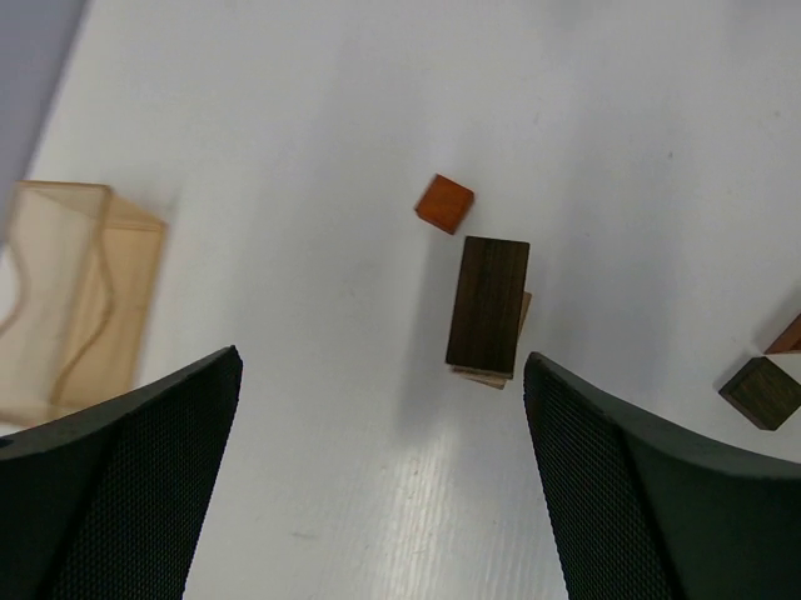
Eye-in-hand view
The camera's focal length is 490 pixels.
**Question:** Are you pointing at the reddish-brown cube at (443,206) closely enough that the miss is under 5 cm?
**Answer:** No

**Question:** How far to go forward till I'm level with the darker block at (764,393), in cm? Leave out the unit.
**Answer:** 5.4

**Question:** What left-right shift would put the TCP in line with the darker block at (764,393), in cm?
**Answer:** 20.8 right

